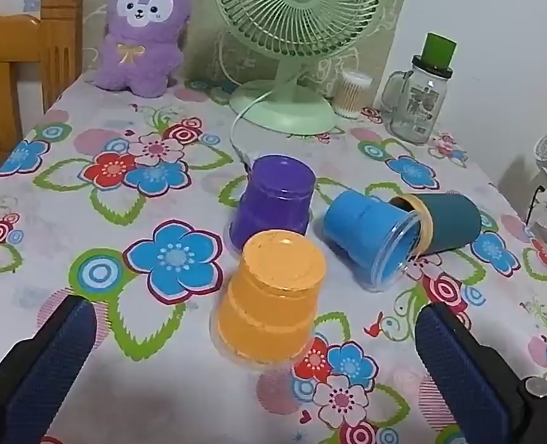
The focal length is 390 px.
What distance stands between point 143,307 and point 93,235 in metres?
0.091

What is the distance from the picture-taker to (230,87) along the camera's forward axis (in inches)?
25.76

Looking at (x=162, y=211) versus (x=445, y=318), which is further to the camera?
(x=162, y=211)

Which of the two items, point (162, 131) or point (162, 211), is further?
point (162, 131)

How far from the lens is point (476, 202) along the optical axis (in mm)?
519

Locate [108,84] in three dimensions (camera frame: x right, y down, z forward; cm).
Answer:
(-26.1, -21.4, 54.4)

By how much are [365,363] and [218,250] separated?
160 millimetres

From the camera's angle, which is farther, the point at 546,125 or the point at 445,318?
the point at 546,125

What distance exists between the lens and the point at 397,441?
9.16 inches

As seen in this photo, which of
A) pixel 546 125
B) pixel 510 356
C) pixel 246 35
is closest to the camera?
pixel 510 356

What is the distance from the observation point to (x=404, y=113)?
0.611m

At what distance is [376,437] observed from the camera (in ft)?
0.766

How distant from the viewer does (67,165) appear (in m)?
0.388

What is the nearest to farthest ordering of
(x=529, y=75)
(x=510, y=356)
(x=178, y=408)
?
(x=178, y=408) → (x=510, y=356) → (x=529, y=75)

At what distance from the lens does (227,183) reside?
0.426 m

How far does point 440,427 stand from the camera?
0.244 metres

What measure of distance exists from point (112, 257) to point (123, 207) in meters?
0.067

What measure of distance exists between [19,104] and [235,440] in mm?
726

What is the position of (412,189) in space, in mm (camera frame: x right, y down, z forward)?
(190, -41, 504)

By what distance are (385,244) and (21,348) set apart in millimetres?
278

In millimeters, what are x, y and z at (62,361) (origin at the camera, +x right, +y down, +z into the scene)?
(-54, 38, 86)

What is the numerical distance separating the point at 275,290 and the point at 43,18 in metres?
0.596

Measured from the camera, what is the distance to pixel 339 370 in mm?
275
